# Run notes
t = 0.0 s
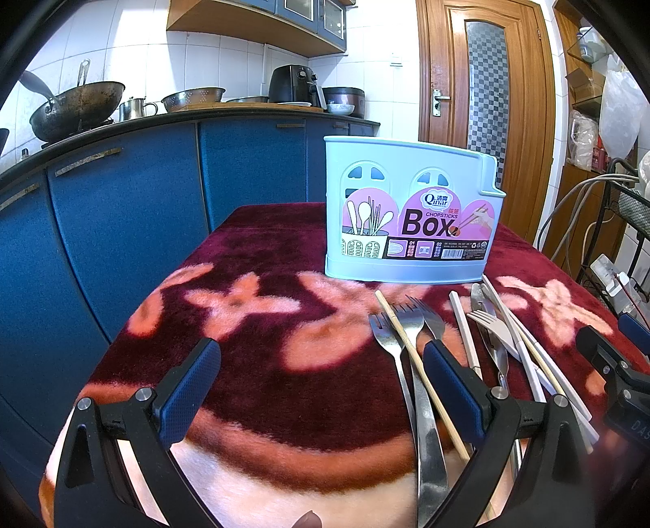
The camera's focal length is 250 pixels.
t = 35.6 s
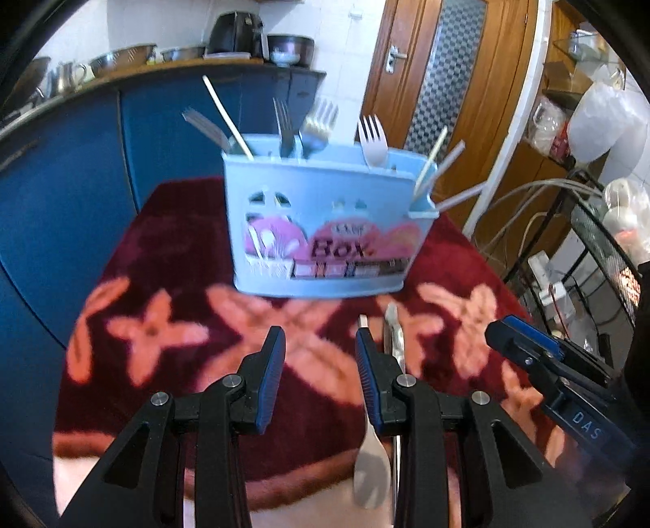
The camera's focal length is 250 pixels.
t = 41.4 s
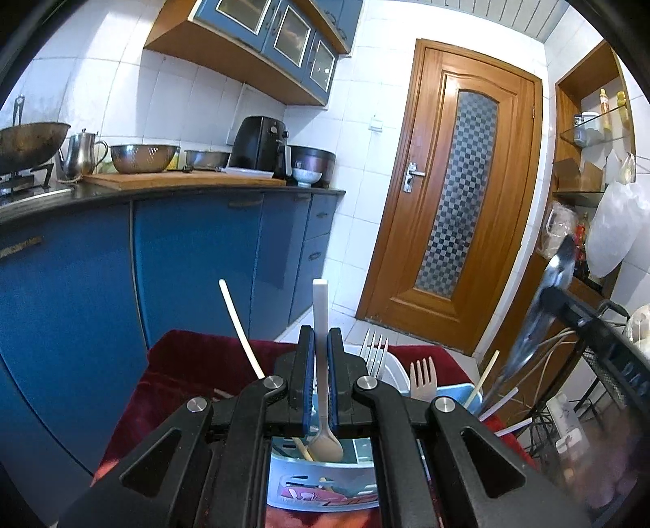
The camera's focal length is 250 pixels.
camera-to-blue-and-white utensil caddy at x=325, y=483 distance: 13 centimeters
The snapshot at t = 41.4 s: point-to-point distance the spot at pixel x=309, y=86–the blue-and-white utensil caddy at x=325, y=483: 149 centimeters
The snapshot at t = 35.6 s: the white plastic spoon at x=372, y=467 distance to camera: 13 centimeters
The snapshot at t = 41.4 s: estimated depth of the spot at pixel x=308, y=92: 111 centimeters
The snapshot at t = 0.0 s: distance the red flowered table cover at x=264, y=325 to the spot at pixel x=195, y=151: 53 centimeters
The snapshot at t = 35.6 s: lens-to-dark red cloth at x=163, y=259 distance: 25 centimeters
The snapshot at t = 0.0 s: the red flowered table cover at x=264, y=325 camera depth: 18 centimeters
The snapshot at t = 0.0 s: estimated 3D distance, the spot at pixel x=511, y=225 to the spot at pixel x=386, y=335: 157 centimeters
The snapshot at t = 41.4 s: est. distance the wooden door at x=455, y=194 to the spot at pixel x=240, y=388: 141 centimeters
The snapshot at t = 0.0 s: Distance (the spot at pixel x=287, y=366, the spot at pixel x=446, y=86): 164 centimeters
